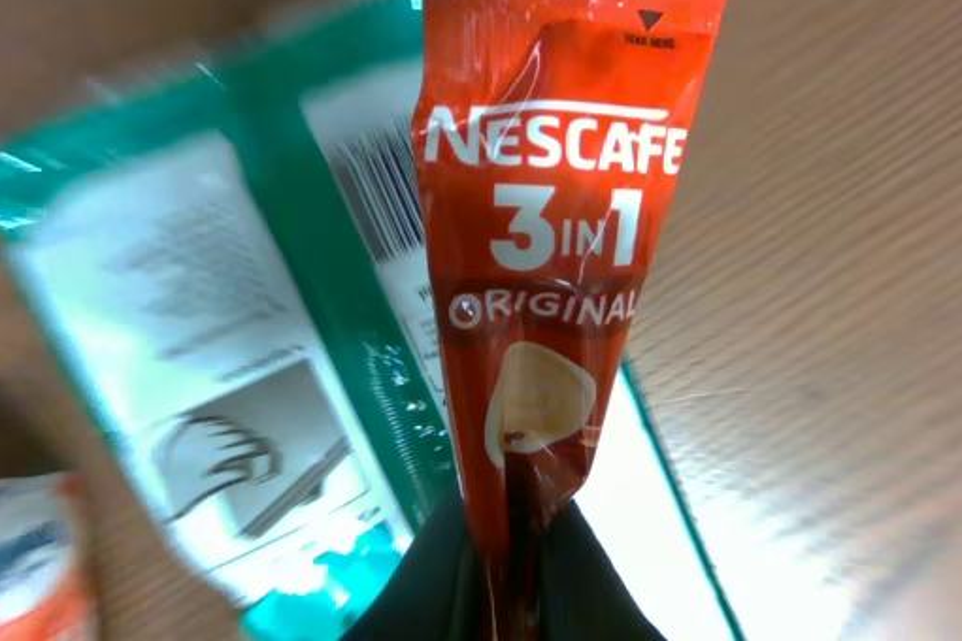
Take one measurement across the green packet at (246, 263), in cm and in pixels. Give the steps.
Real size ≈ 13.0 cm
Edge pixels: (175, 82), (355, 542)
Size in the image = √((355 − 175)² + (542 − 82)²) = 494 px
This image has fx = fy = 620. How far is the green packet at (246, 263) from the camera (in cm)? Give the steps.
Depth = focal length × real size / size in the image = 620 × 13.0 / 494 = 16.3 cm
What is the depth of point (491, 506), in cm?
6.7
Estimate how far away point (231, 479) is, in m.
0.15
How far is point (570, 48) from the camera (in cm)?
6.6
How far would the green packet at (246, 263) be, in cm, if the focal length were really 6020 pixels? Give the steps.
Depth = focal length × real size / size in the image = 6020 × 13.0 / 494 = 158.4 cm
